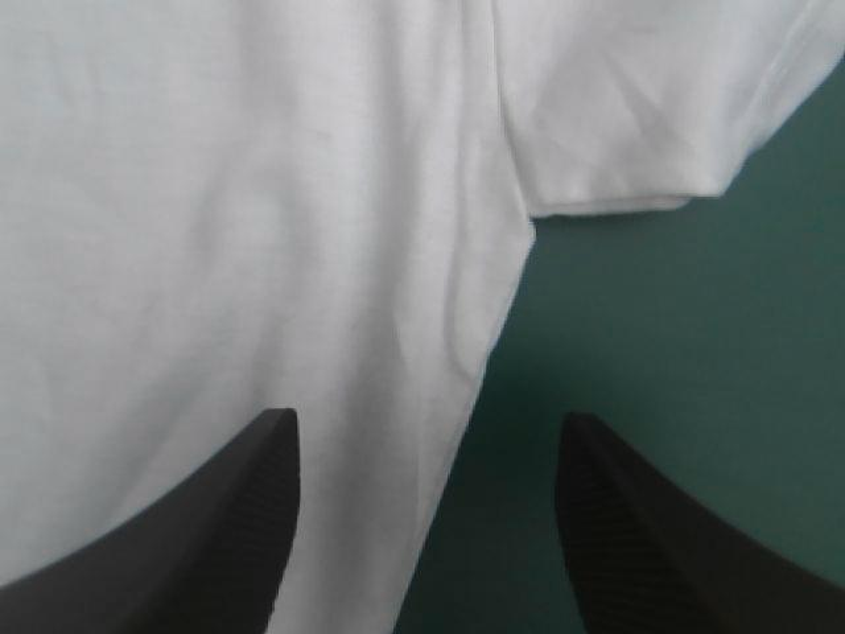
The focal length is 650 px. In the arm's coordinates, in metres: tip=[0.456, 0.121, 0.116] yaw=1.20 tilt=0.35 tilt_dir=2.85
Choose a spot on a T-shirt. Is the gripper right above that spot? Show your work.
T-shirt: at (264, 237)
Where the gripper would land: (430, 425)
Gap right in the picture ~ -0.039 m
Gap up in the picture ~ 0.042 m
Picture right, in the arm's axes = (cos(yaw), sin(yaw)) = (cos(1.20), sin(1.20)) = (0.362, 0.932)
Picture up, in the arm's axes = (-sin(yaw), cos(yaw)) = (-0.932, 0.362)
Move = gap right * picture right + gap up * picture up = -0.039 * (0.362, 0.932) + 0.042 * (-0.932, 0.362) = (-0.053, -0.021) m
Target = tip + move = (0.456, 0.121) + (-0.053, -0.021) = (0.403, 0.100) m
Distance to move = sqrt((-0.053)**2 + (-0.021)**2) = 0.057 m
Lined up (within 0.02 m)? 0.057 >= 0.02, so no
